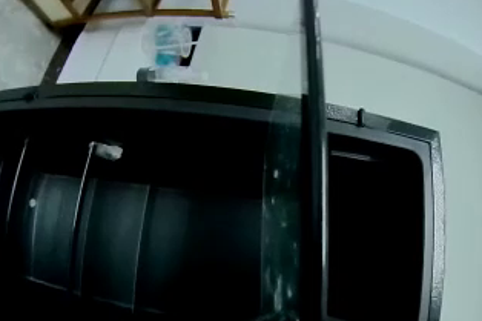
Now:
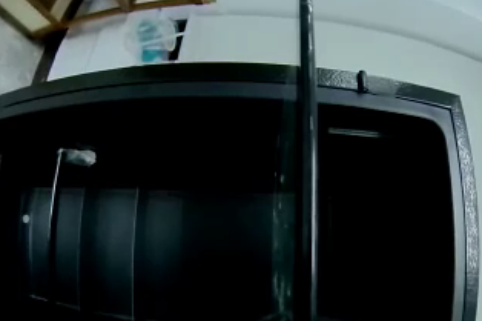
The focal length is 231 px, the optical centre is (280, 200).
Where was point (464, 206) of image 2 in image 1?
[433, 225]
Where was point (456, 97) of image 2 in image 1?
[436, 132]
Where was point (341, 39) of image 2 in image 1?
[344, 61]
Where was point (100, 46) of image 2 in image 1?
[118, 45]
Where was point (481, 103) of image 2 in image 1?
[471, 131]
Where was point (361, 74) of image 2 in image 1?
[361, 111]
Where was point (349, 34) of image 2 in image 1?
[352, 57]
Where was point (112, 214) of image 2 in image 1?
[122, 206]
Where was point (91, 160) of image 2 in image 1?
[117, 155]
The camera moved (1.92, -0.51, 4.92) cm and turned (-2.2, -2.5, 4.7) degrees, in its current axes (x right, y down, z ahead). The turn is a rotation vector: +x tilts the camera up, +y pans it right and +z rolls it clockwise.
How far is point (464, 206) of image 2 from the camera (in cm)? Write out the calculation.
Match in image 1: (433, 225)
Lens distortion: too large to triangulate
Estimated depth ≈ 16.9 cm
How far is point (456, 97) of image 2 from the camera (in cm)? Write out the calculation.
Match in image 1: (436, 132)
Lens distortion: too large to triangulate
Estimated depth ≈ 18.4 cm
